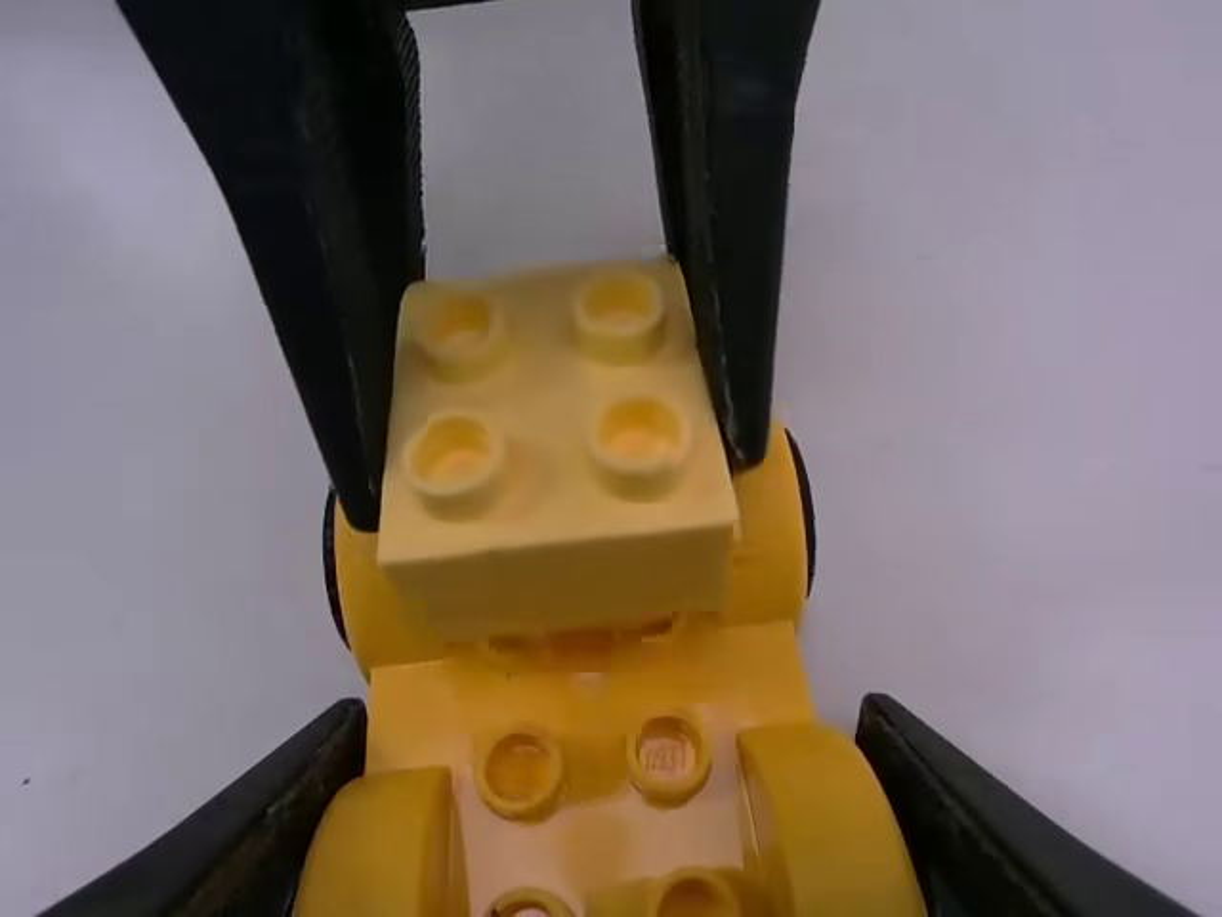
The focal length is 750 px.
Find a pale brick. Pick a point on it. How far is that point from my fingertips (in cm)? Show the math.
Where the fingertips would meet: pixel (618, 742), depth ≈ 9.5 cm
Pale brick: pixel (556, 526), depth ≈ 6.9 cm
Ahead = object depth - fingertip depth = 6.9 - 9.5 = -2.6 cm
Right of the fingertips ≈ -0.6 cm
Down from the fingertips ≈ -2.9 cm
Straight-line distance = sqrt(ahead^2 + right^2 + down^2) = sqrt((-2.6)^2 + (-0.6)^2 + (-2.9)^2) = 3.9 cm
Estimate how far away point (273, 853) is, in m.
0.066
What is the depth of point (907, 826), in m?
0.062
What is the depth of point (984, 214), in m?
0.160
